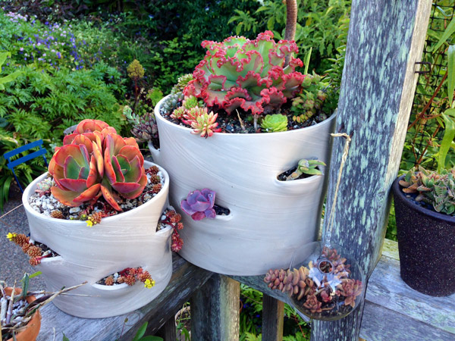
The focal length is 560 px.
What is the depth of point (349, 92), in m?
0.764
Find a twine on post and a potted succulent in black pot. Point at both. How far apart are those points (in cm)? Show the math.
Twine on post: pixel (337, 186), depth ≈ 79.7 cm
Potted succulent in black pot: pixel (427, 230), depth ≈ 74.8 cm
Gap in the image plane ≈ 12.6 cm
Depth gap = 79.7 − 74.8 = 4.9 cm
Total distance = √(gap in the image plane² + depth gap²) = √(12.6² + 4.9²) = 13.5 cm
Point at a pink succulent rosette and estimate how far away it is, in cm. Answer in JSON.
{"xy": [199, 204], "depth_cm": 81.4}
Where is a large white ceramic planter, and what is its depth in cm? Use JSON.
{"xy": [245, 193], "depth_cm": 81.5}
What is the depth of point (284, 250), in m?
0.873
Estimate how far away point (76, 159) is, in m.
0.770
